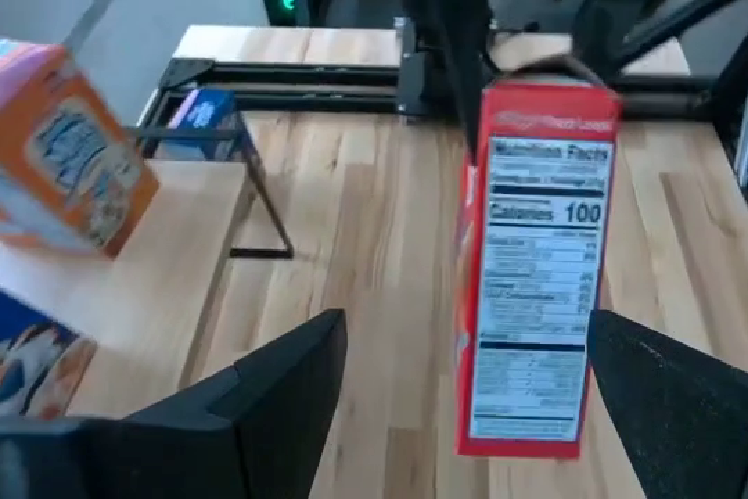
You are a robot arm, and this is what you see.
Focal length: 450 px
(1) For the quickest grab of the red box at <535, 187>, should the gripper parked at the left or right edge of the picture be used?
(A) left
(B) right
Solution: (B)
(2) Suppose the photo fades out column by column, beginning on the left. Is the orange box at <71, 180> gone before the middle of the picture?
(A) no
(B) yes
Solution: (B)
